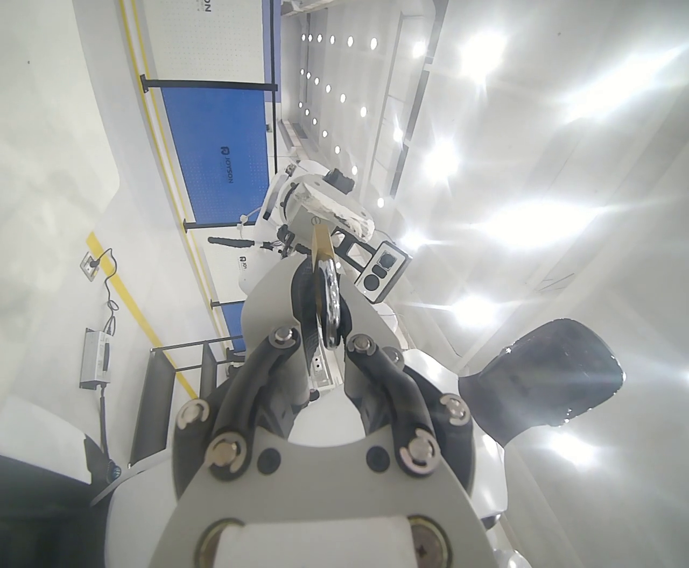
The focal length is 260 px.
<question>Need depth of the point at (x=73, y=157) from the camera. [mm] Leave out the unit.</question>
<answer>352</answer>
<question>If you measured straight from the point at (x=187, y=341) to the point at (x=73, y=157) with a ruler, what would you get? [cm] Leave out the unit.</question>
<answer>291.3</answer>
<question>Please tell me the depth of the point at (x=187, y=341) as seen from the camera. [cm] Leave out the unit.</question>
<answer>284.3</answer>
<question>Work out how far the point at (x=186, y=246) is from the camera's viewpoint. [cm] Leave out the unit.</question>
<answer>323.7</answer>
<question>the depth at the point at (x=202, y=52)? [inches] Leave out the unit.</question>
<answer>81.8</answer>
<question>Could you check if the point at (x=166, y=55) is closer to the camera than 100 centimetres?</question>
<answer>nope</answer>
